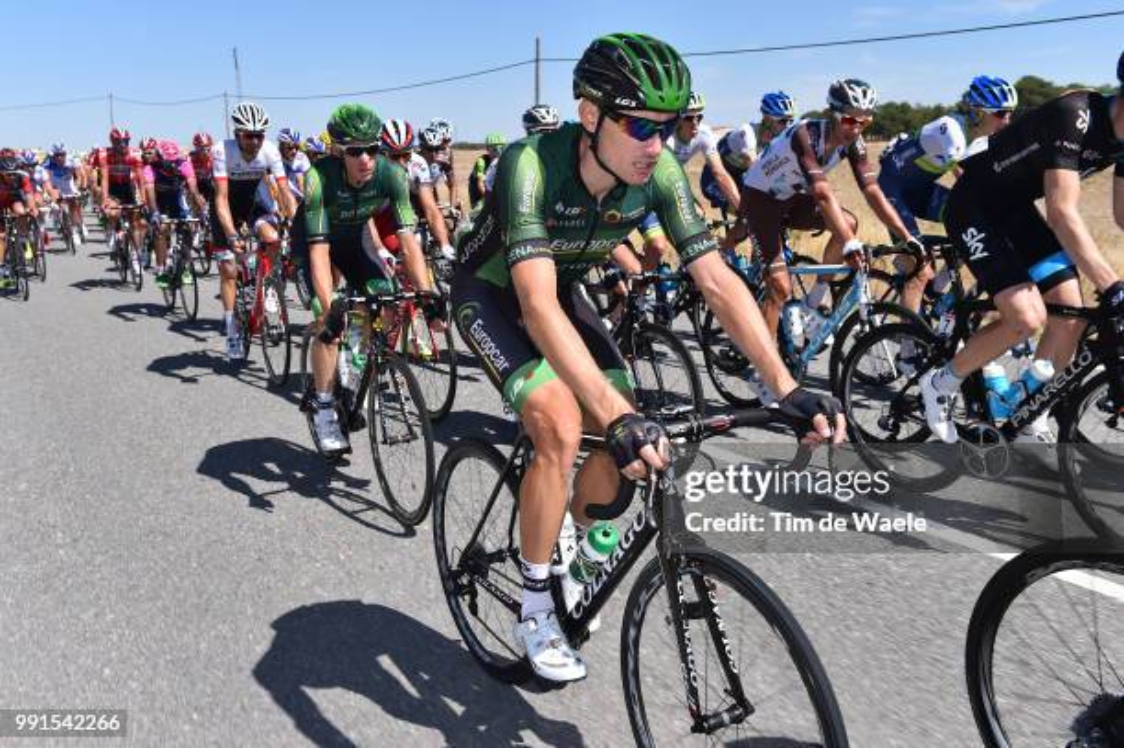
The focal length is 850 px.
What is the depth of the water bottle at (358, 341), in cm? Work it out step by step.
Edge pixels: (357, 309), (358, 372)
Actual span ~ 40.3 cm
Apparent span = sqrt((358 - 357)**2 + (372 - 309)**2) = 63 px
Depth = focal length * actual span / apparent span = 850 * 40.3 / 63 = 543.7 cm
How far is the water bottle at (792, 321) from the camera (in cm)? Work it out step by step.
Edge pixels: (791, 300), (794, 347)
Actual span ~ 37.0 cm
Apparent span = sqrt((794 - 791)**2 + (347 - 300)**2) = 47 px
Depth = focal length * actual span / apparent span = 850 * 37.0 / 47 = 669.1 cm
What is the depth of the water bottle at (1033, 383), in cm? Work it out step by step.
Edge pixels: (1014, 396), (1052, 362)
Actual span ~ 27.1 cm
Apparent span = sqrt((1052 - 1014)**2 + (396 - 362)**2) = 51 px
Depth = focal length * actual span / apparent span = 850 * 27.1 / 51 = 451.7 cm
